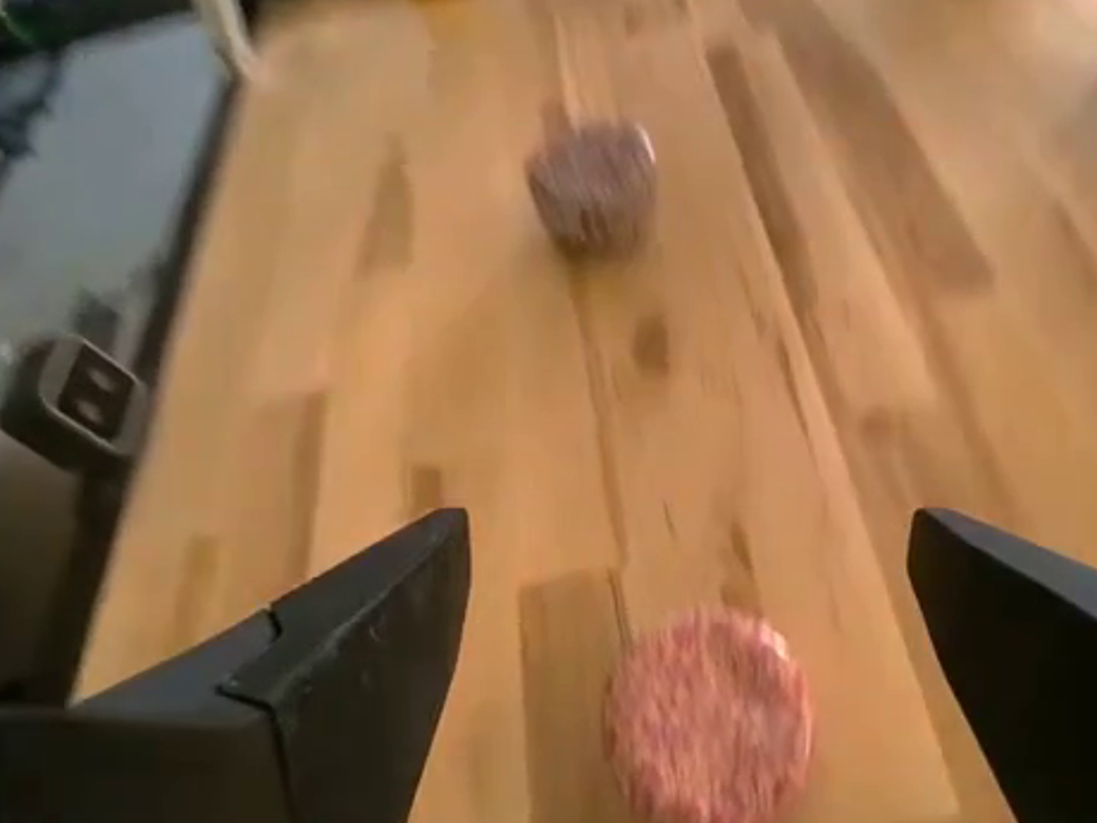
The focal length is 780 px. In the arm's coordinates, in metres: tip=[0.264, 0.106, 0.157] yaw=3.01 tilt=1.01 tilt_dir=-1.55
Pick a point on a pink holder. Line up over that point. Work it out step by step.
Pink holder: pixel (707, 719)
Spot straight below the gripper: (783, 746)
Gap right in the image ≈ -0.021 m
Gap up in the image ≈ 0.008 m
Image right, in the arm's axes = (cos(yaw), sin(yaw)) = (cos(3.01), sin(3.01)) = (-0.991, 0.131)
Image up, in the arm's axes = (-sin(yaw), cos(yaw)) = (-0.131, -0.991)
Move = gap right * image right + gap up * image up = -0.021 * (-0.991, 0.131) + 0.008 * (-0.131, -0.991) = (0.020, -0.011) m
Goal = tip + move = (0.264, 0.106) + (0.020, -0.011) = (0.284, 0.095) m
Length of the move = sqrt(0.020^2 + (-0.011)^2) = 0.023 m
Lined up before the move (within 0.02 m)? 0.023 >= 0.02, so no
